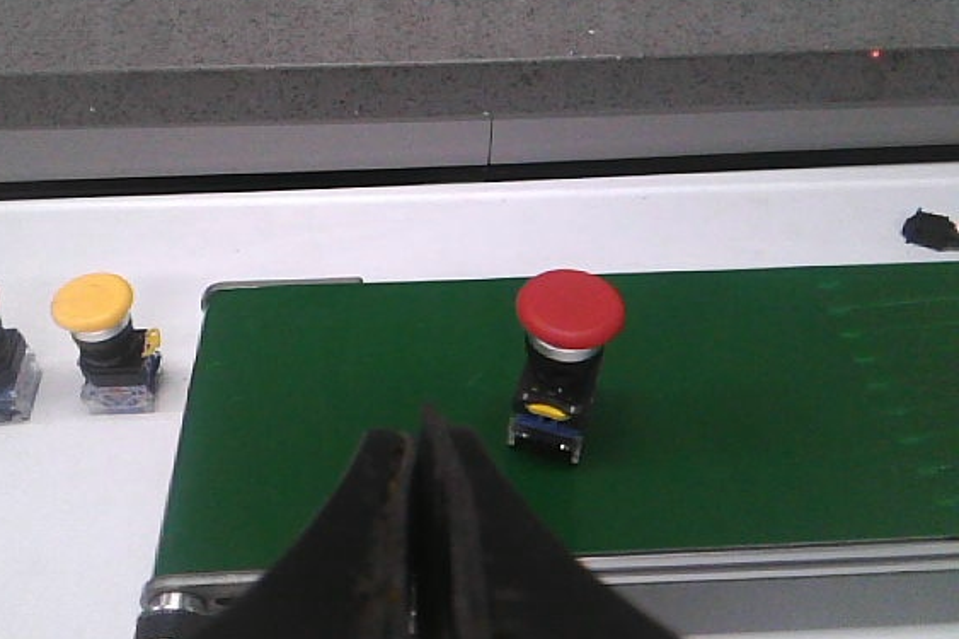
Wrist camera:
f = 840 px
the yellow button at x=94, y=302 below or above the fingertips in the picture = above
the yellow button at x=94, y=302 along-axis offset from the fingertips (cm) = 28
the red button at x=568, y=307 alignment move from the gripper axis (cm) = right by 6; down by 4
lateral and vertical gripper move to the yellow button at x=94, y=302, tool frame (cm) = left by 15; down by 7
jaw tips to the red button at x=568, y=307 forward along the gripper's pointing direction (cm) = 19
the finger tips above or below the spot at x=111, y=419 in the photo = below
